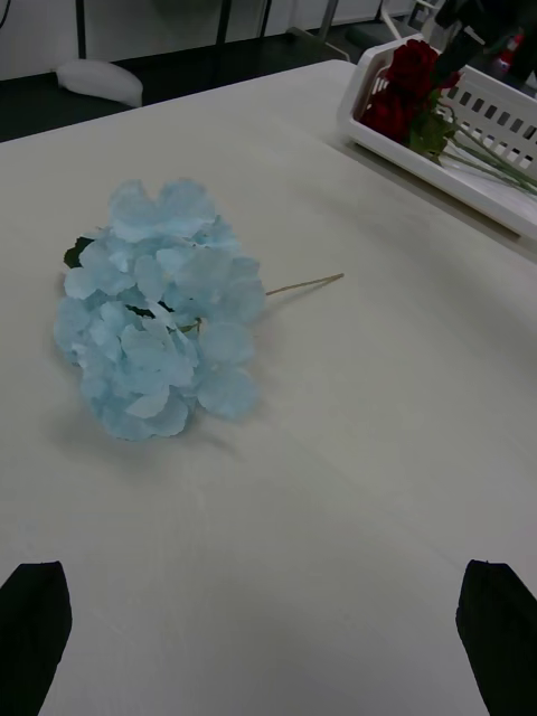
From the lens, the blue flower seen at column 159, row 309 is about 10.2 inches away.
Of point column 405, row 441 and point column 142, row 301, the one with the larger depth is point column 405, row 441.
The estimated depth of point column 129, row 559 from the camera is 9.9 inches.
Between point column 267, row 57 and point column 236, row 351, the more distant from the lens is point column 267, row 57.
The distance from point column 405, row 441 to point column 267, row 57 is 132.1 inches.
Of point column 205, row 44 and point column 55, row 653, the lower depth value goes to point column 55, row 653.
